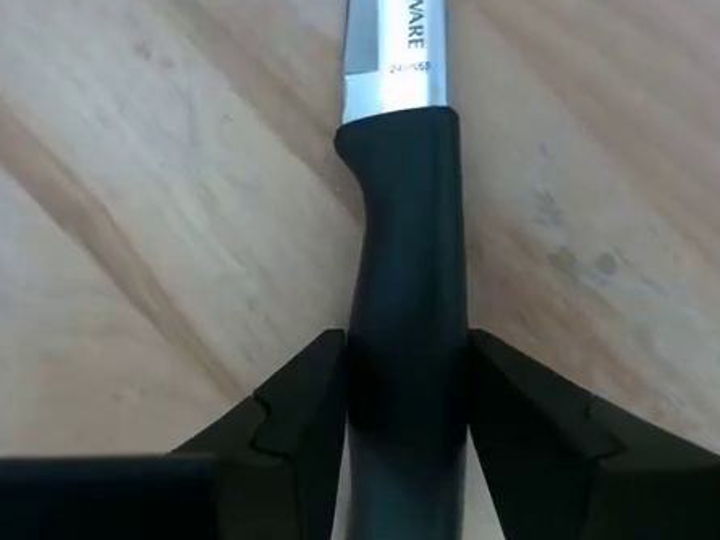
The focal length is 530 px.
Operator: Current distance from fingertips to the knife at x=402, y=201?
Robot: approximately 35 mm
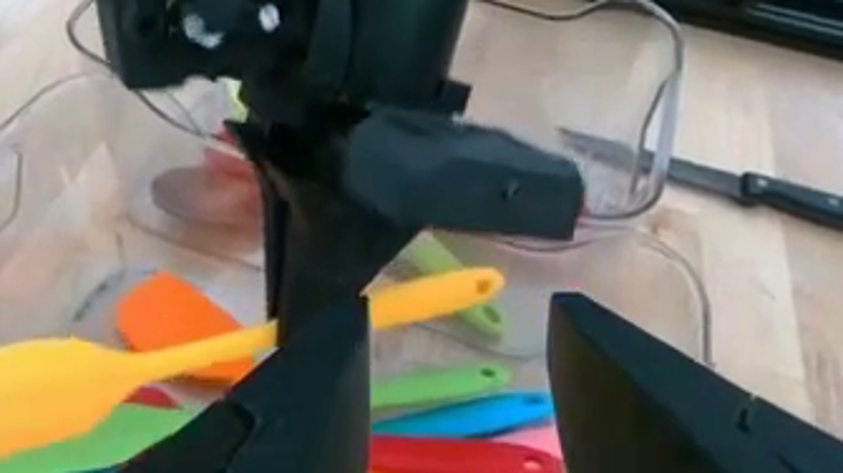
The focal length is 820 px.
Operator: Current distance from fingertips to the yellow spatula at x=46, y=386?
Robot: approximately 173 mm
